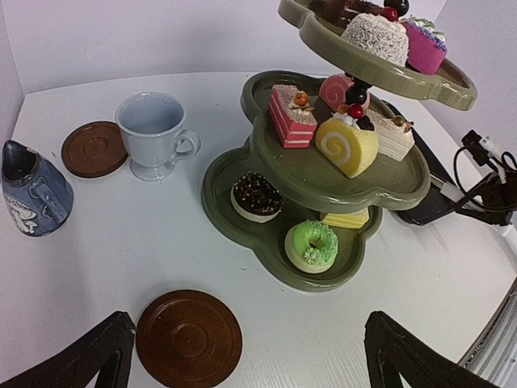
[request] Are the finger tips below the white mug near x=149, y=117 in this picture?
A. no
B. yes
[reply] B. yes
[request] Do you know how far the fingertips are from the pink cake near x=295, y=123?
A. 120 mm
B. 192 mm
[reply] B. 192 mm
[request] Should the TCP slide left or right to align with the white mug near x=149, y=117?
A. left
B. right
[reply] A. left
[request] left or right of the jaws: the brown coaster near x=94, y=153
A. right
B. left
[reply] B. left
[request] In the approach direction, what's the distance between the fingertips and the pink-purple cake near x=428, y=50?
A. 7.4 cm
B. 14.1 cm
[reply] B. 14.1 cm
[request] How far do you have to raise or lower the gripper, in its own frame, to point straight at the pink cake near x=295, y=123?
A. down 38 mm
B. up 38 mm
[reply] B. up 38 mm
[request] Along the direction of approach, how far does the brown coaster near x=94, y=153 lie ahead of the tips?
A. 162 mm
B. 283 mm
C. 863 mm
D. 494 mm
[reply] B. 283 mm
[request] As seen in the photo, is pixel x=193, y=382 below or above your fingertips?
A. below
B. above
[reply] A. below
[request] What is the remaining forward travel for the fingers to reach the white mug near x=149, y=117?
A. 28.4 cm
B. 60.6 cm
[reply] A. 28.4 cm
